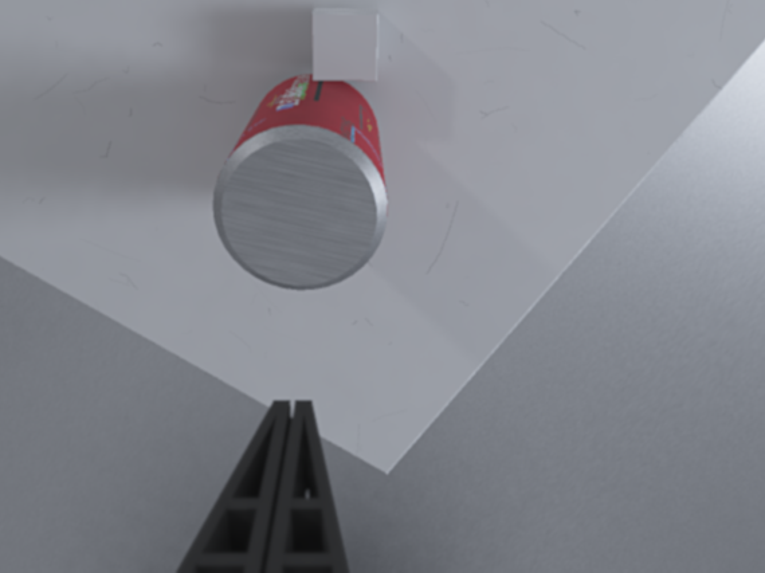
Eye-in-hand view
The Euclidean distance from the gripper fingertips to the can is 7 inches.
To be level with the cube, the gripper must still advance 10 inches.
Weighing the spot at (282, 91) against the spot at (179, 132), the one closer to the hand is the spot at (282, 91).
